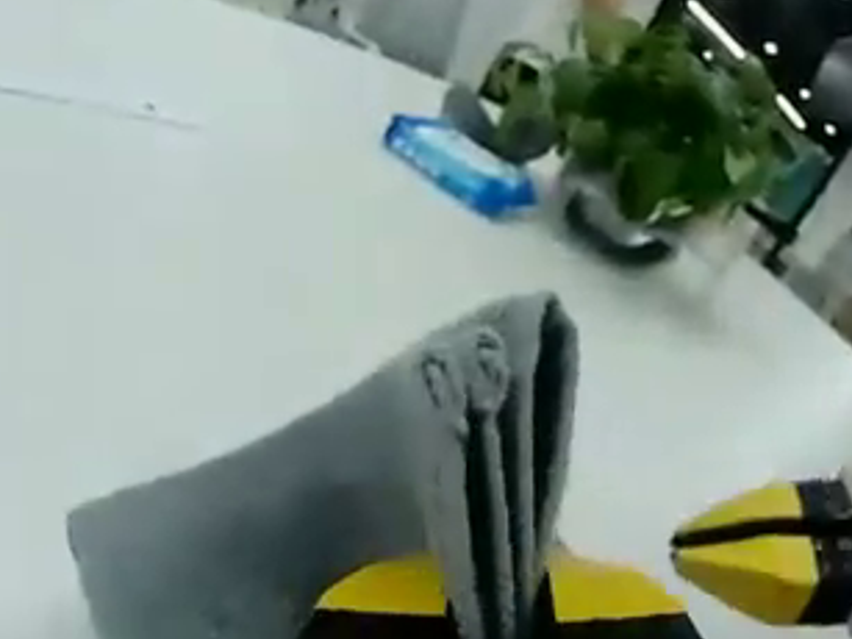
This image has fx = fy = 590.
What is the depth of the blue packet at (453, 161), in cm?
66.1
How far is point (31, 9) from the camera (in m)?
0.431
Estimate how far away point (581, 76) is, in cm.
65.4
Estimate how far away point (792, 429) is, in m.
0.615
